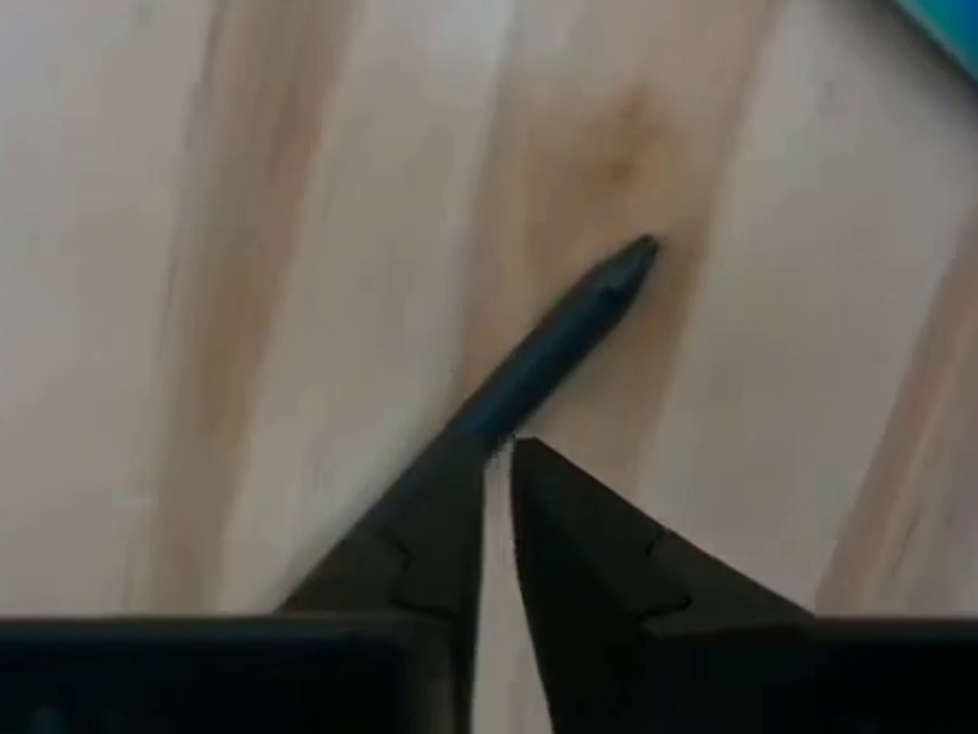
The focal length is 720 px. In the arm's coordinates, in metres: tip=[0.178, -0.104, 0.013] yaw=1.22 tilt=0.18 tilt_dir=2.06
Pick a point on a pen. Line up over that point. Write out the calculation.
Pen: at (571, 338)
Going straight down, the gripper lands at: (479, 431)
Error right in the image: about 0.014 m
Error up in the image: about 0.018 m
Image right, in the arm's axes = (cos(yaw), sin(yaw)) = (cos(1.22), sin(1.22)) = (0.344, 0.939)
Image up, in the arm's axes = (-sin(yaw), cos(yaw)) = (-0.939, 0.344)
Move = error right * image right + error up * image up = 0.014 * (0.344, 0.939) + 0.018 * (-0.939, 0.344) = (-0.012, 0.019) m
Target = tip + move = (0.178, -0.104) + (-0.012, 0.019) = (0.166, -0.085) m
Distance to move = sqrt((-0.012)^2 + 0.019^2) = 0.022 m
Already lined up (within 0.02 m)? 0.022 >= 0.02, so no
